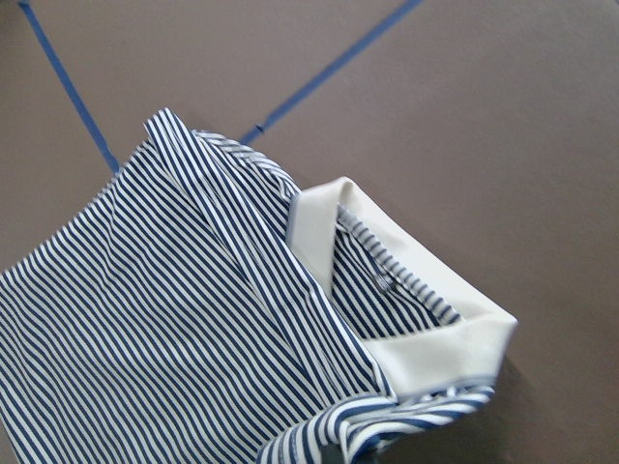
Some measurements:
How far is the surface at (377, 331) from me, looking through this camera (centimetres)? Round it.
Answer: 28 cm
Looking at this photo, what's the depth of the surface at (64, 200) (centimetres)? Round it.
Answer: 39 cm
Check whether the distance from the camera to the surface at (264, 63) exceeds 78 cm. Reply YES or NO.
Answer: NO
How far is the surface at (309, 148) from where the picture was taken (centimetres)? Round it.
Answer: 34 cm
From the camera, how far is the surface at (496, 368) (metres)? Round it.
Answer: 0.25 m
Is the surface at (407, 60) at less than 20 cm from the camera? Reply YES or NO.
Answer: NO
